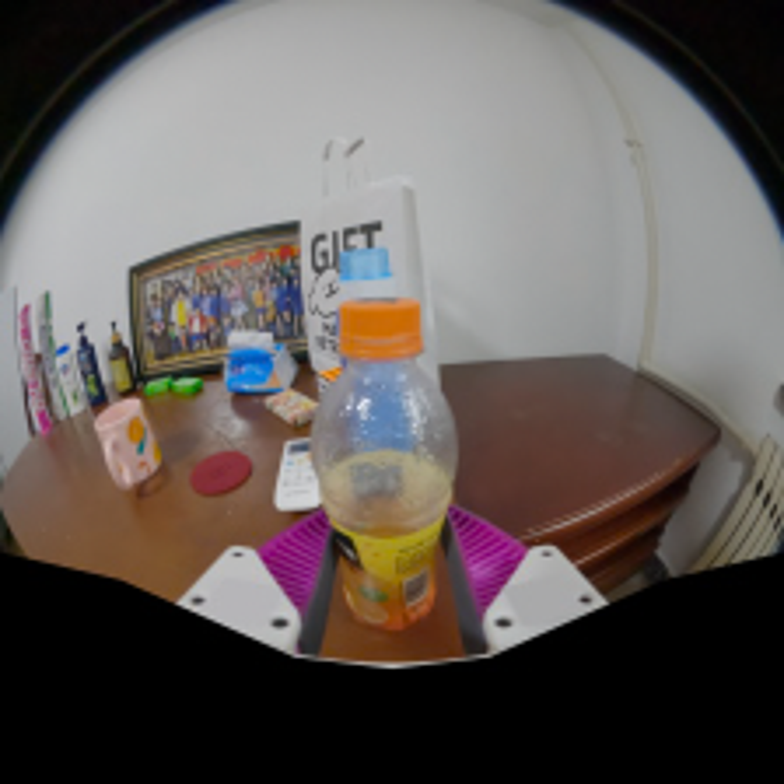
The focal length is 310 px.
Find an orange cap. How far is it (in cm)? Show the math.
Location: (383, 330)
Edges: (381, 302), (381, 358)
Apparent span = 358 - 302 = 56 px
Physical span ≈ 1.7 cm
Distance from the camera = focal length × physical span / apparent span = 310 × 1.7 / 56 = 9.4 cm
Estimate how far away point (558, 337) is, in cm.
88.5
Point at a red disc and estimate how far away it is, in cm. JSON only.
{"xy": [222, 467], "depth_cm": 35.1}
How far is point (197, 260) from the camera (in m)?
0.63
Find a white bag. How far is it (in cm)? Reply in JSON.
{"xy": [369, 211], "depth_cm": 38.9}
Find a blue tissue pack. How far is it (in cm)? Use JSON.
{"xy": [253, 362], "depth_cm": 57.1}
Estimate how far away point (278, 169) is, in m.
0.61
